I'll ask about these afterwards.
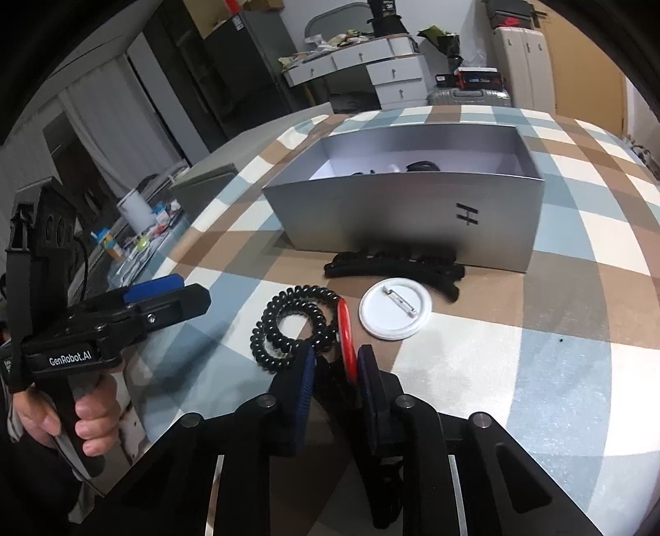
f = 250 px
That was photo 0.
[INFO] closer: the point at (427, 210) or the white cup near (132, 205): point at (427, 210)
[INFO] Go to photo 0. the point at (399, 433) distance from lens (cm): 6.6
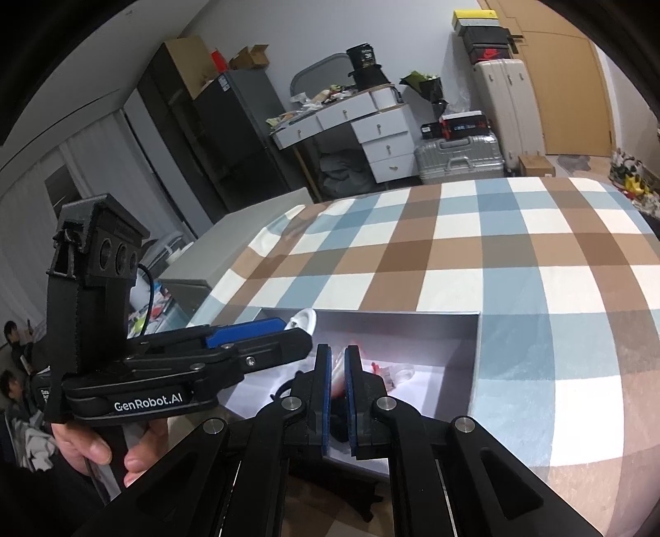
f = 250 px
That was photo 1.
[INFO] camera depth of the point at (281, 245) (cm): 50.0
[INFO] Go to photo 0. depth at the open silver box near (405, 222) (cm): 14.5
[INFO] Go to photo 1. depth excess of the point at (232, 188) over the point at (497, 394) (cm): 205.9
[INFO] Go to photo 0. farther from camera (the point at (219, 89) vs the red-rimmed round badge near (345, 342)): point at (219, 89)
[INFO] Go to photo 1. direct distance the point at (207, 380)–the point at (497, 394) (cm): 17.7
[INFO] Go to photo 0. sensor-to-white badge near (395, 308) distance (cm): 14.4
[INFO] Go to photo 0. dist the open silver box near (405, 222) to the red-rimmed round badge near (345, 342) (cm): 7.7
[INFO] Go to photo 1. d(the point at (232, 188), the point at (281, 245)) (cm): 211.2
